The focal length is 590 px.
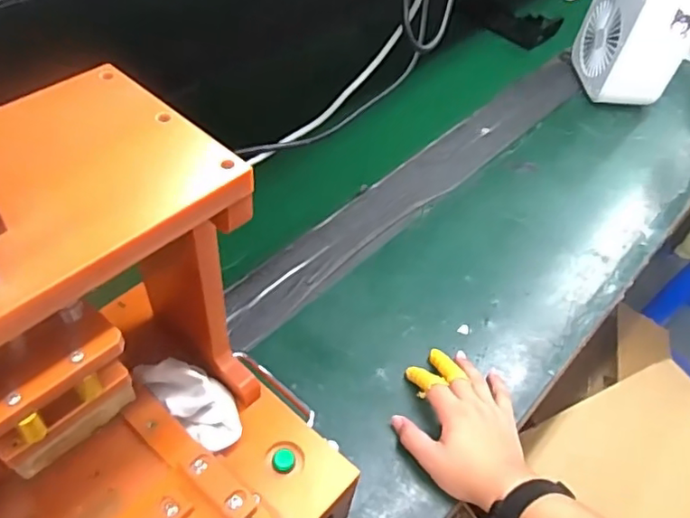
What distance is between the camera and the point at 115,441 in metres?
0.400

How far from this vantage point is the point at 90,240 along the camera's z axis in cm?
26.0

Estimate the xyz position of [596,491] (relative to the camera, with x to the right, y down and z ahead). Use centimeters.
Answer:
(38.4, 35.4, 87.5)

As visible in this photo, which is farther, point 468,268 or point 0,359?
point 468,268

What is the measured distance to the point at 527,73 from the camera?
1.056 meters

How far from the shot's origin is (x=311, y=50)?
1.573 m

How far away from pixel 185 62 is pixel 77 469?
1.196m

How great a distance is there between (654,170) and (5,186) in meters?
0.945

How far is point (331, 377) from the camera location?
2.024ft

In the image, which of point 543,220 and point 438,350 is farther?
point 543,220

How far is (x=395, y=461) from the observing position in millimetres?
559

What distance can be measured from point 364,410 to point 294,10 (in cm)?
121.0

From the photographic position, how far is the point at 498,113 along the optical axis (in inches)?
38.03

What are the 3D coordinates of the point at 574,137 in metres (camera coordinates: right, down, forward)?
(0.369, -0.193, 0.953)

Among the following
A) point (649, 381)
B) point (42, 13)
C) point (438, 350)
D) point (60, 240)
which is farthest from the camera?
point (42, 13)

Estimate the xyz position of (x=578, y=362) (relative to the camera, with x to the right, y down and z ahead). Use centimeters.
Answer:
(47.9, 21.4, 119.1)

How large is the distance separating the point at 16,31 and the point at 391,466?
3.354 ft

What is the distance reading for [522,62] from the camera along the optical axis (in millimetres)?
1083

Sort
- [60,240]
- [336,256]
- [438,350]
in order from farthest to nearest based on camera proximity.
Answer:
[336,256] > [438,350] > [60,240]

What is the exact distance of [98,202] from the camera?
276 mm

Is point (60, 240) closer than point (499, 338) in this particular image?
Yes

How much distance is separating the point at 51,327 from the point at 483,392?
16.92 inches

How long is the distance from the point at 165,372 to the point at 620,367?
104.5cm
